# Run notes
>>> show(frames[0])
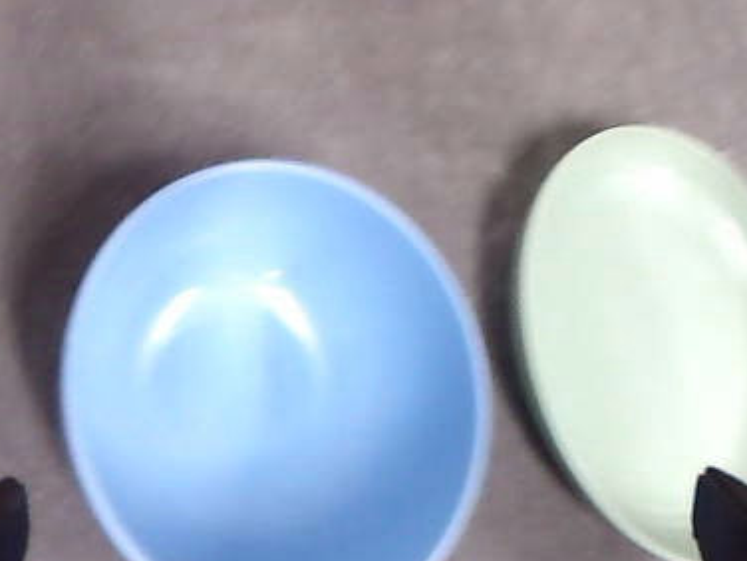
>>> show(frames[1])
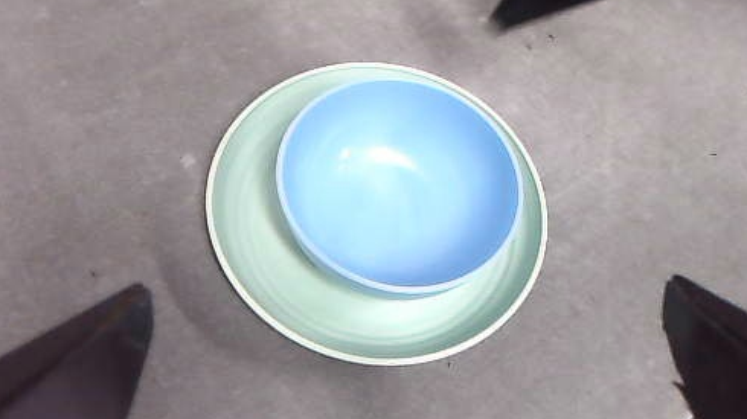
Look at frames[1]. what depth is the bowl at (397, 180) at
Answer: The depth is 43.3 cm.
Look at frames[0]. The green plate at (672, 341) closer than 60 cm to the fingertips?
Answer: Yes
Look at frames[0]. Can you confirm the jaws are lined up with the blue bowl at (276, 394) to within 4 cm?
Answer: No
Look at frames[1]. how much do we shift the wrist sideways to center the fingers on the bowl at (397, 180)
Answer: Best guess: 1.0 cm left.
